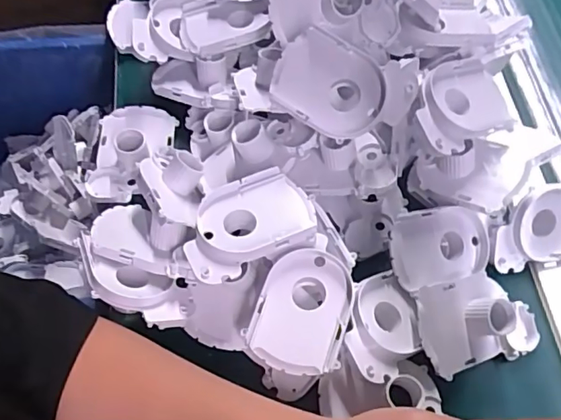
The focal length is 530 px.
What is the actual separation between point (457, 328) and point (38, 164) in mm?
674

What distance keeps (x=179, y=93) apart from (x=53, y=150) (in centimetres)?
41.5

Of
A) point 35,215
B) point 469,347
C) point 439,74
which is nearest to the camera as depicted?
point 469,347

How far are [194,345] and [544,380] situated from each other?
0.266 m

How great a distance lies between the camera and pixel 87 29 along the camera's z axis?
0.737 m

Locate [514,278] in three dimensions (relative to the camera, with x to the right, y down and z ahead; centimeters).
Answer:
(19.4, 5.9, 44.0)

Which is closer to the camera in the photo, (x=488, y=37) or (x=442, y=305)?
(x=442, y=305)

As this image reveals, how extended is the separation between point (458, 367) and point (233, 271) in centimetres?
18.1

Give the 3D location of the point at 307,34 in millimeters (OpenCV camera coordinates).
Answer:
(20, -128, 407)

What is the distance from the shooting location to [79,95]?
79.4 centimetres

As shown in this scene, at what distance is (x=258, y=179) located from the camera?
1.345 feet

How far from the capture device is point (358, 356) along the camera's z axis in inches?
14.23

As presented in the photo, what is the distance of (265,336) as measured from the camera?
0.362 m

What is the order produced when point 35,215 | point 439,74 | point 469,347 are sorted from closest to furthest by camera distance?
point 469,347
point 439,74
point 35,215

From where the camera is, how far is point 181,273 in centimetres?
37.7

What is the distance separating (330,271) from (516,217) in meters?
0.168

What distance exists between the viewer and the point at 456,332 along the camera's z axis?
39.3 cm

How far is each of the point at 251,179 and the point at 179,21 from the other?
19.3 cm

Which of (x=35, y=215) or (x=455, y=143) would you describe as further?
(x=35, y=215)

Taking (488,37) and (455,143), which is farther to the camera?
(488,37)

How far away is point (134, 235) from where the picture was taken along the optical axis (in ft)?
1.331

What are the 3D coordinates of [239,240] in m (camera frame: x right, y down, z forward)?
(-0.030, 0.023, 0.380)

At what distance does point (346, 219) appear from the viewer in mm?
443
